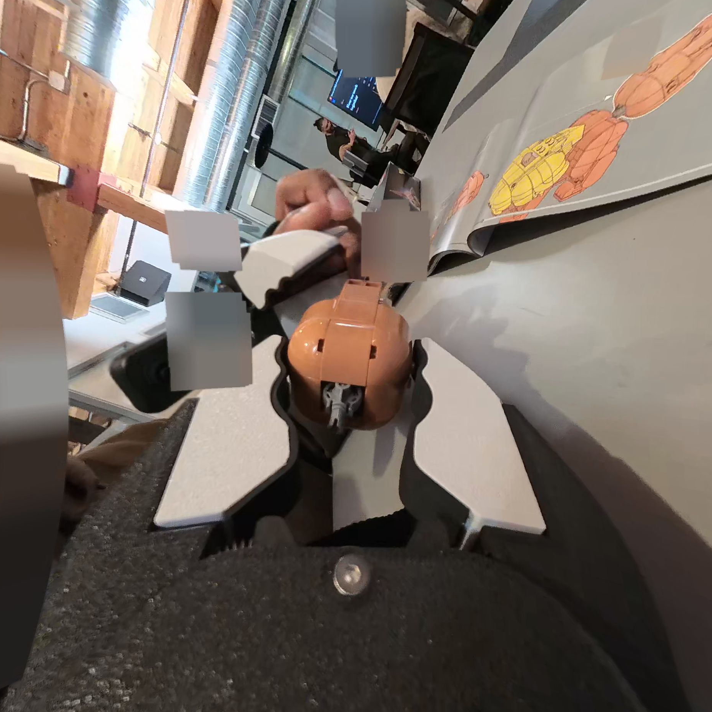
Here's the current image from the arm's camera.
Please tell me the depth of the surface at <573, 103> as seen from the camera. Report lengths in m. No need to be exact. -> 0.21 m
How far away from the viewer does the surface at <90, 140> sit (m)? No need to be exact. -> 2.55 m
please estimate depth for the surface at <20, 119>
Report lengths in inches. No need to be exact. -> 95 in
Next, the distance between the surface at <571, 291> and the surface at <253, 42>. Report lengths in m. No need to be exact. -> 6.01 m
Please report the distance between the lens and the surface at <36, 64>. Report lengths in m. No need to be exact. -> 2.32 m
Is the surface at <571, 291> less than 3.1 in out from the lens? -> No
